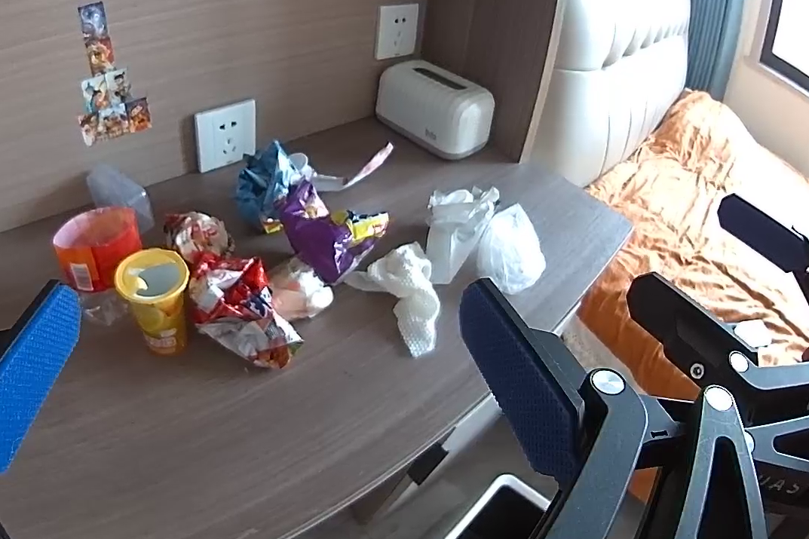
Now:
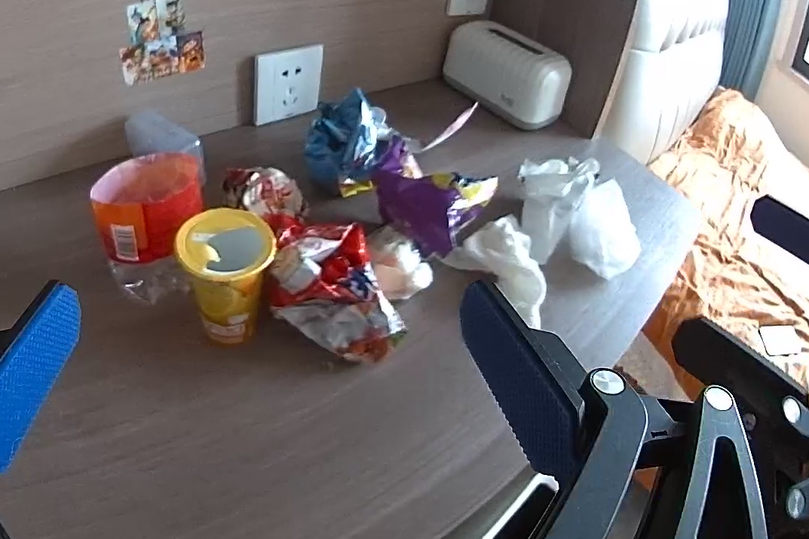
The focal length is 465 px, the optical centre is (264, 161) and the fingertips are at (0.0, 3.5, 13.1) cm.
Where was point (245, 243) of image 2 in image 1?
[166, 275]
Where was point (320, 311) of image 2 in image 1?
[231, 327]
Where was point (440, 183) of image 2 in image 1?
[337, 220]
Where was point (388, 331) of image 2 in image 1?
[285, 341]
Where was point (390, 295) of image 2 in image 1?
[290, 313]
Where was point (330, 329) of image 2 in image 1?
[240, 341]
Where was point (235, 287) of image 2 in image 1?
[160, 308]
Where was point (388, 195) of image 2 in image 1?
[290, 233]
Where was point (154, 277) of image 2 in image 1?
[109, 303]
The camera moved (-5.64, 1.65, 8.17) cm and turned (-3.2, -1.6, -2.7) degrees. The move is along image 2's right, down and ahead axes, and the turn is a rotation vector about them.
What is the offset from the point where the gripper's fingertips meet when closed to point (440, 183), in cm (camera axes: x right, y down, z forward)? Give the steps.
Same point in image 1: (337, 220)
Lens distortion: too large to triangulate
Estimated depth: about 32.9 cm
Right of the camera: about 13.1 cm
Down from the camera: about 1.7 cm
Offset = (right, down, depth) - fingertips = (13.1, 1.7, 32.9) - (0.0, 3.5, 13.1) = (13.1, -1.8, 19.8) cm
Would the fingertips close on that exact spot? no
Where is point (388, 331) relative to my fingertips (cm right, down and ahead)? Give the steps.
Same point in image 1: (285, 341)
Lens distortion: too large to triangulate
Estimated depth: about 26.7 cm
Right of the camera: about 7.7 cm
Down from the camera: about 10.5 cm
Offset = (right, down, depth) - fingertips = (7.7, 10.5, 26.7) - (0.0, 3.5, 13.1) = (7.7, 7.0, 13.6) cm
Would the fingertips close on that exact spot? no
